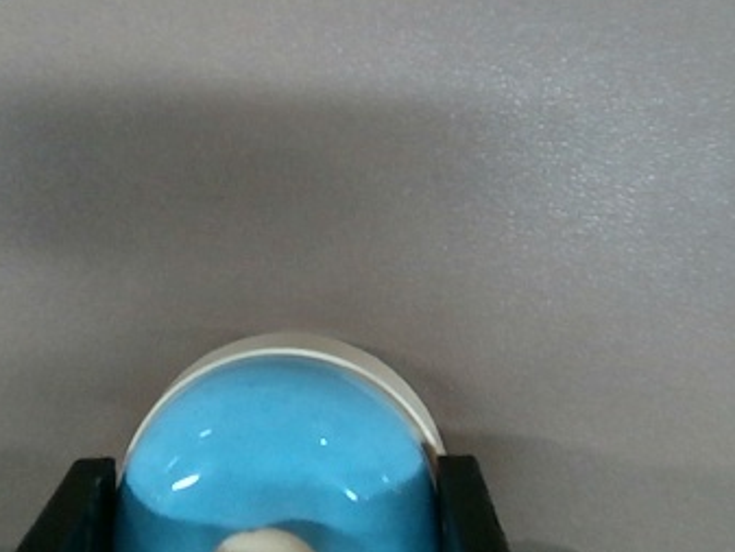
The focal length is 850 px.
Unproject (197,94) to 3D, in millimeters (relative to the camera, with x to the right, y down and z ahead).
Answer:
(-33, -35, 160)

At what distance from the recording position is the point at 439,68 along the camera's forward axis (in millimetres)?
160

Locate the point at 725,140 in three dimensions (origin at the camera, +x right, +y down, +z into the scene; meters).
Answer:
(0.068, -0.026, 0.162)

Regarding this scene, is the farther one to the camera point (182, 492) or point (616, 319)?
point (616, 319)

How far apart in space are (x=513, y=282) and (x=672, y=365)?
35 mm

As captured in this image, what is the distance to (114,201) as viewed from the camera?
0.163 metres

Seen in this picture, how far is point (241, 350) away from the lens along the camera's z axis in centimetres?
15.8

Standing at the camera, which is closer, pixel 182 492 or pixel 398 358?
pixel 182 492

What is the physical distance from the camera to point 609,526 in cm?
17.2

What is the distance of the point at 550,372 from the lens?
16.8cm

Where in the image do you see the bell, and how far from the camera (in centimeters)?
[275,533], 13.4 centimeters

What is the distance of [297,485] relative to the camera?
0.138 metres

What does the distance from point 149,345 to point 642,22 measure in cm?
11.4

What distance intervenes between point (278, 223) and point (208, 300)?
20mm

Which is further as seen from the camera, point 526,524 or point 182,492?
point 526,524

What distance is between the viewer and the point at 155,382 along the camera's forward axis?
0.550 ft

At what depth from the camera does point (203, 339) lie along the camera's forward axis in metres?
0.167

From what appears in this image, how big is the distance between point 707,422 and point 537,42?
80 millimetres
